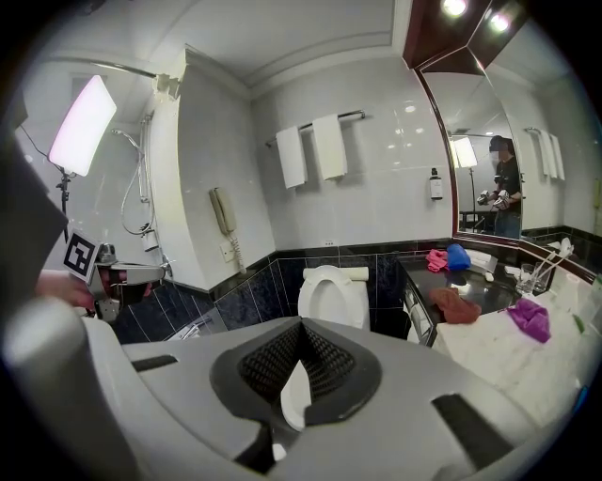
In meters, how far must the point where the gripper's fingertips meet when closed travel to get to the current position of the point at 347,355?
0.06

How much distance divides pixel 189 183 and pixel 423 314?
1.04 metres

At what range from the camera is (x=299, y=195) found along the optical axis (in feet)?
2.84

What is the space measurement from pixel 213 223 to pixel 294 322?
65.2 centimetres

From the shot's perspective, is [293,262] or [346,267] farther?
[293,262]

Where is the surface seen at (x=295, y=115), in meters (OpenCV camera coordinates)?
(-0.044, -0.824, 0.722)

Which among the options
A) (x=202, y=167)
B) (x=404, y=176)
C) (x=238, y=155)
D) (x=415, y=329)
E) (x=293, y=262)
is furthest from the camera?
(x=293, y=262)

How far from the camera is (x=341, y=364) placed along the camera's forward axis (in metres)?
0.06

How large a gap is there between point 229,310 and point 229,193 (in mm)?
600

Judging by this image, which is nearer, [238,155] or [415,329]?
[415,329]

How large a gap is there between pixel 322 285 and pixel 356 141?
2.689ft

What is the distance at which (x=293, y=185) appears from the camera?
0.76 m

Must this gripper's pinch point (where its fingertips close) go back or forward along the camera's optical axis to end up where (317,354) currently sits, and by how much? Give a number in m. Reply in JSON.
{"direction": "back", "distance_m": 0.023}

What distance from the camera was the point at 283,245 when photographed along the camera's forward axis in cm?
100.9

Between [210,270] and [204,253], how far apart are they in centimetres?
7.8

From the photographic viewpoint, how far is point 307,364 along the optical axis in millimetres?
90

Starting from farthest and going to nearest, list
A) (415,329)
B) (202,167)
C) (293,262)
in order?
(293,262)
(202,167)
(415,329)

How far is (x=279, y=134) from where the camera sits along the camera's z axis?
0.72 meters

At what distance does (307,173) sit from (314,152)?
0.490 feet

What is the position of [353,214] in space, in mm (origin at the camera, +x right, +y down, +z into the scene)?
(292, -169, 785)

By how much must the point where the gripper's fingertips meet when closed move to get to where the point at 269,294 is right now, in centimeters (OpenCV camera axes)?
(-22.2, 29.7, 82.6)

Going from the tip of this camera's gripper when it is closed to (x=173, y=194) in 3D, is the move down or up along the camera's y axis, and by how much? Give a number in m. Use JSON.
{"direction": "up", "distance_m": 0.264}

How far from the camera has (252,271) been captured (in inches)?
31.49

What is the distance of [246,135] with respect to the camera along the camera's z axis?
78.7cm

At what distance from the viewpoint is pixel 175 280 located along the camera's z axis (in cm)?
68.0

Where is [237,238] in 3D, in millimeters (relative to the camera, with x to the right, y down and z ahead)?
(-349, -30, 720)

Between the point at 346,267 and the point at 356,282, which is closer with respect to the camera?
the point at 356,282
